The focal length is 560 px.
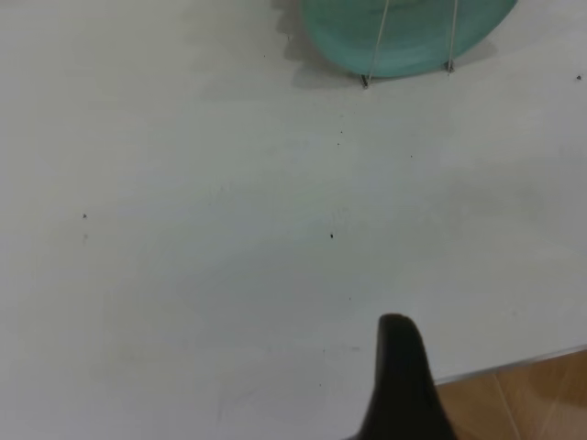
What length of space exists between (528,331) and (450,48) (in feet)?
0.843

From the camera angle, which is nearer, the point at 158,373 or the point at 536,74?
the point at 158,373

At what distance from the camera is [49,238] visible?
0.450 metres

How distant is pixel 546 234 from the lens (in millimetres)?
429

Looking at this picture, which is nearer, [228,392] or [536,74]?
[228,392]

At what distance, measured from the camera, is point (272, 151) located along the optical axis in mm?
483

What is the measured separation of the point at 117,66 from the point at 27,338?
270 millimetres

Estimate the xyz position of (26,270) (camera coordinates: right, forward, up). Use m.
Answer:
(-0.210, 0.436, -0.034)

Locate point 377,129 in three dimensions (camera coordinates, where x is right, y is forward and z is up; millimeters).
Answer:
(68, 490, 84)

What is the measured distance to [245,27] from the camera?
21.98 inches

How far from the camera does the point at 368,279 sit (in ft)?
1.366

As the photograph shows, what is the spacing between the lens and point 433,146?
478mm

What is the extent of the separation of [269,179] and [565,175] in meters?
0.239

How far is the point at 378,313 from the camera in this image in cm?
40.2

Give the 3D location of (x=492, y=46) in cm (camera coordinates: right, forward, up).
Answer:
(18.2, 53.5, 17.0)

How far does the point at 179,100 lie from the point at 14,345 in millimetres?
247

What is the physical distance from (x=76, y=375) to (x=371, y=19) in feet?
1.184

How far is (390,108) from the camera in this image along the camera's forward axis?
1.644 feet

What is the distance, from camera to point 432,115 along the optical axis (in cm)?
49.5

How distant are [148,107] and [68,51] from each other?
11.5 cm
